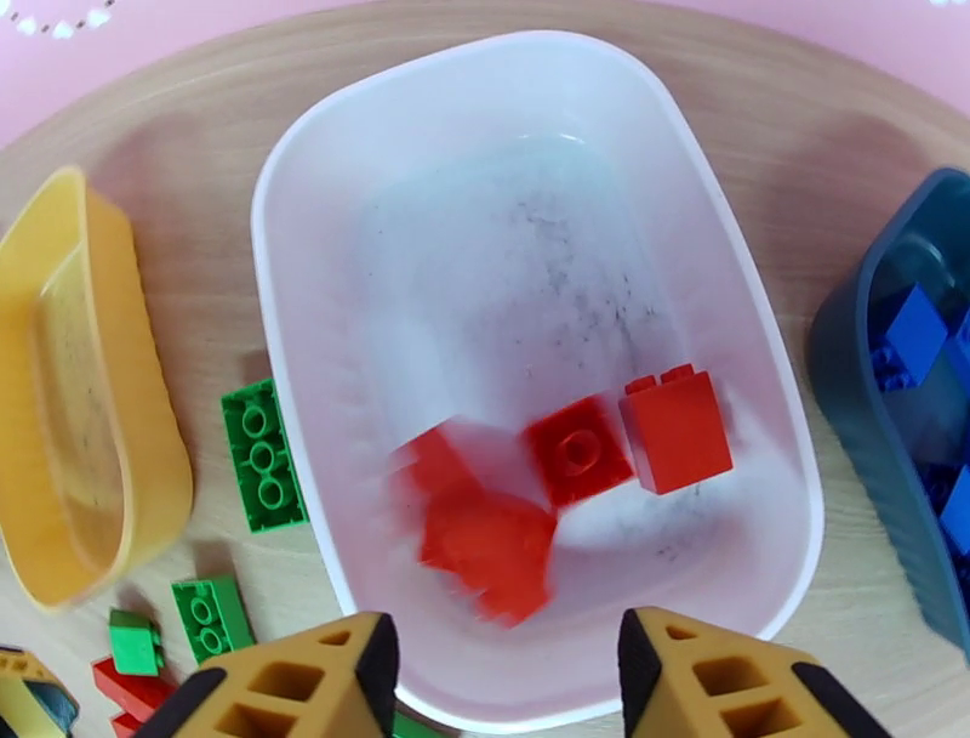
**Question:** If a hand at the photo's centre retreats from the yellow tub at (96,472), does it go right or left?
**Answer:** right

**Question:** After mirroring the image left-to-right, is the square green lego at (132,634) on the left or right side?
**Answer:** right

